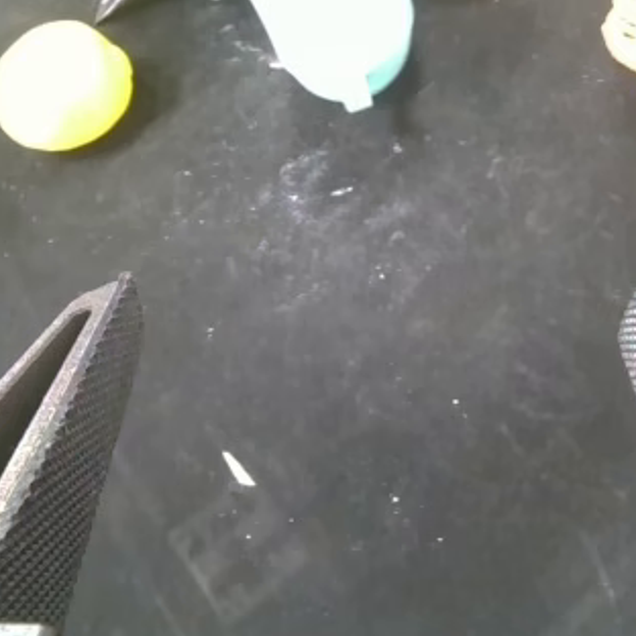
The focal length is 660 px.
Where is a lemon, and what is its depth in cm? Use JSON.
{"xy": [62, 74], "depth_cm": 37.3}
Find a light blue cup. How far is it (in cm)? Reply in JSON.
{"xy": [333, 7], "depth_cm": 30.3}
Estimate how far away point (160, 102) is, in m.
0.40
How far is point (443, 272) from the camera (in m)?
0.31
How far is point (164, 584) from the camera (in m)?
0.30
